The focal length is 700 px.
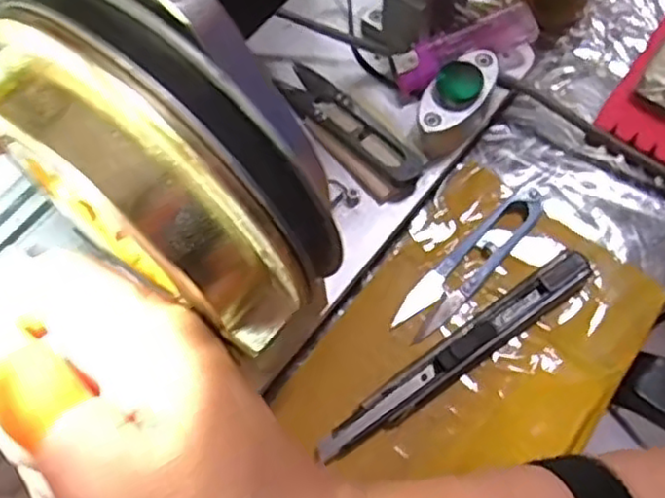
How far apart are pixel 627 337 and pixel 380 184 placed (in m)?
0.143

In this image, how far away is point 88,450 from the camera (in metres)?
0.172

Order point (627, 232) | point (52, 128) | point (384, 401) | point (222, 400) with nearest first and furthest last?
point (52, 128)
point (222, 400)
point (384, 401)
point (627, 232)

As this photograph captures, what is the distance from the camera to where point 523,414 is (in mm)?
315

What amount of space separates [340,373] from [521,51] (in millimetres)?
209

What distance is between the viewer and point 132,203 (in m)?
0.167

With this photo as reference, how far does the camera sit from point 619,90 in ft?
1.272

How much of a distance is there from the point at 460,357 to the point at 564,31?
0.746 ft

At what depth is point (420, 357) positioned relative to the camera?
1.075ft

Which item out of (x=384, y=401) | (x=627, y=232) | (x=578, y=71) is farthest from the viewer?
(x=578, y=71)

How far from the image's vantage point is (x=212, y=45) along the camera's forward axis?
0.556 ft

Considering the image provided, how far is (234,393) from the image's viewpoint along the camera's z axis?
19.4 centimetres

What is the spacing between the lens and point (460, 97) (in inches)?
14.03

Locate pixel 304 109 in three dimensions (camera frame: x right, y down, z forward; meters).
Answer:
(-0.015, -0.076, 0.377)

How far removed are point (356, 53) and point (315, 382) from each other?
0.186m

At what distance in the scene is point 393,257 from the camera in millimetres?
363

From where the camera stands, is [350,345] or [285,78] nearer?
[350,345]

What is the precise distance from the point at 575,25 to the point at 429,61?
0.123 m

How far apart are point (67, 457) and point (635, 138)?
1.064 ft

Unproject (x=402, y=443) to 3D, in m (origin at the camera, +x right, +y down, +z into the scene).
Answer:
(0.032, 0.088, 0.314)

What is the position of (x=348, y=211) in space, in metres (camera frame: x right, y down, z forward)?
(0.008, -0.019, 0.352)

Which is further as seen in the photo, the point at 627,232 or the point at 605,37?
the point at 605,37

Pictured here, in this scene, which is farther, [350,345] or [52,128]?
[350,345]
